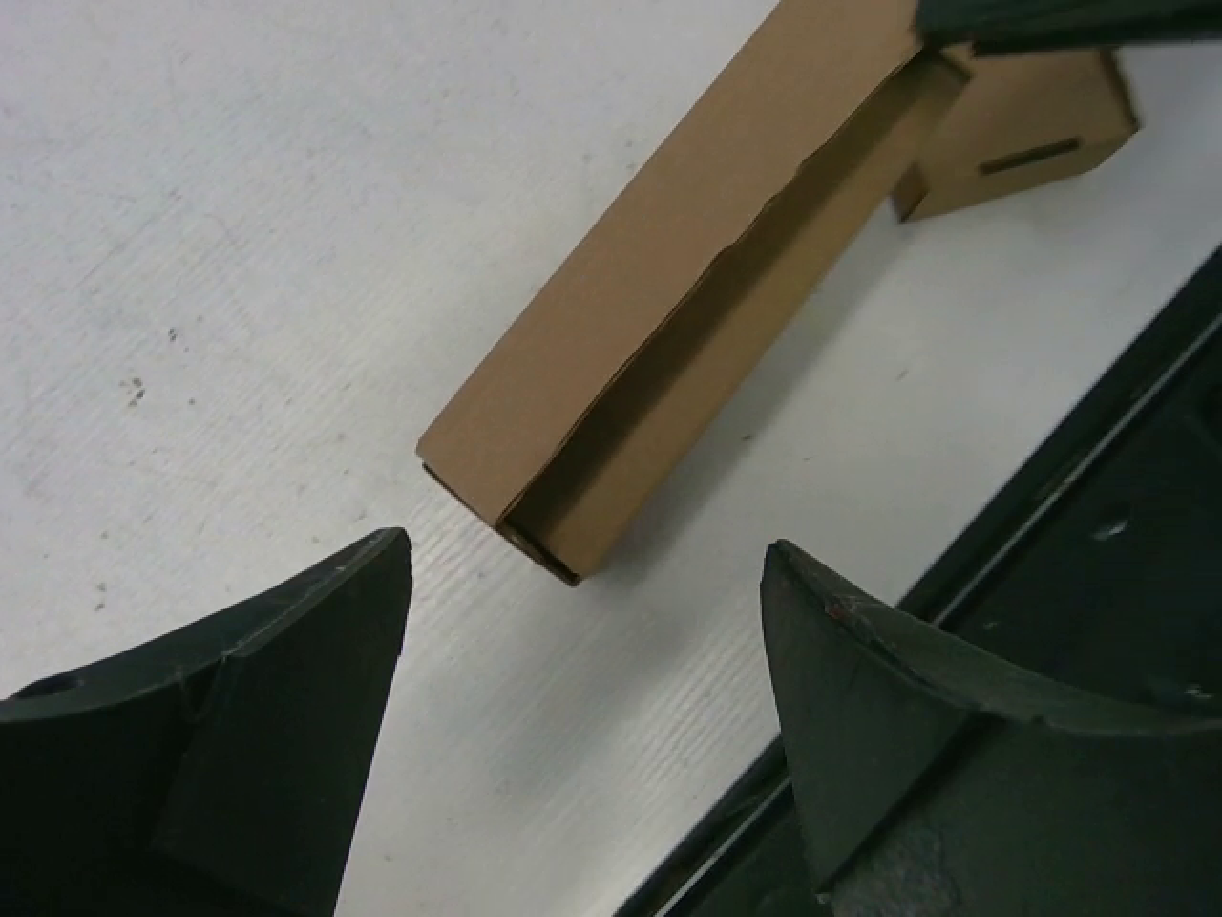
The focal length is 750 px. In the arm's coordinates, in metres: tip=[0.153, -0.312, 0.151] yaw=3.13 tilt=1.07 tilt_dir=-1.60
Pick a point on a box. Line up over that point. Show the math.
Box: pixel (587, 402)
Spot straight below the gripper: (583, 563)
Gap right in the picture ≈ 0.001 m
Gap up in the picture ≈ 0.033 m
Picture right, in the arm's axes = (cos(yaw), sin(yaw)) = (cos(3.13), sin(3.13)) = (-1.000, 0.012)
Picture up, in the arm's axes = (-sin(yaw), cos(yaw)) = (-0.012, -1.000)
Move = gap right × picture right + gap up × picture up = 0.001 × (-1.000, 0.012) + 0.033 × (-0.012, -1.000) = (-0.001, -0.033) m
Target = tip + move = (0.153, -0.312) + (-0.001, -0.033) = (0.152, -0.345) m
Length of the move = √((-0.001)² + (-0.033)²) = 0.033 m
Lined up before moving (within 0.02 m)? 0.033 ≥ 0.02, so no
